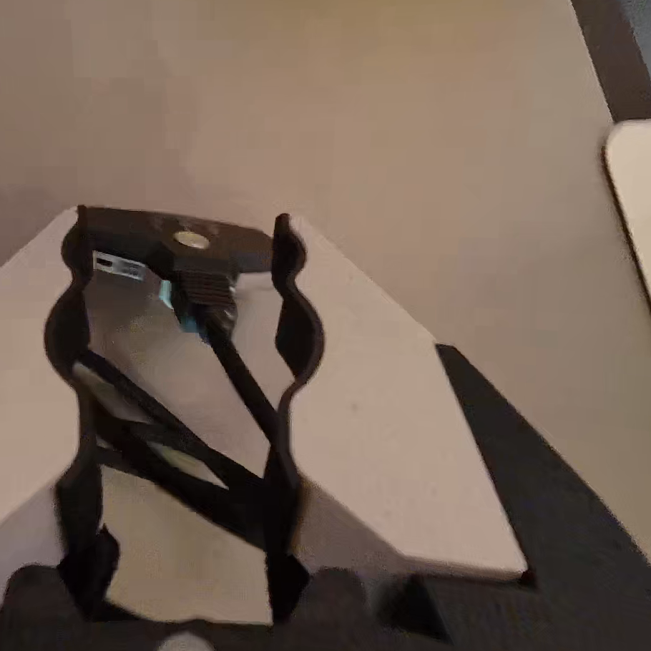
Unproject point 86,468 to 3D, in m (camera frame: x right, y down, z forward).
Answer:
(-0.030, 0.018, 0.069)

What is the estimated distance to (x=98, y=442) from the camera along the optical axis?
235 millimetres

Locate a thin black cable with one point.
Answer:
(240,376)

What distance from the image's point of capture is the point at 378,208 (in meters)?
0.325

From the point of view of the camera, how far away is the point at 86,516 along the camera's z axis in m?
0.072

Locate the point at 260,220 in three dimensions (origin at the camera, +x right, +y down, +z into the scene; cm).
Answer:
(-3.6, -5.4, 29.1)

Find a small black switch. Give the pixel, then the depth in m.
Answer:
[169, 239], 0.181 m

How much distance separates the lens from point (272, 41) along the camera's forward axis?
0.310 meters

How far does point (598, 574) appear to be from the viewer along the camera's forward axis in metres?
0.073

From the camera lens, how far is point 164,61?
0.908ft

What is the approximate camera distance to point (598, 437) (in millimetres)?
369

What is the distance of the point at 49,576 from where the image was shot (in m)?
0.057
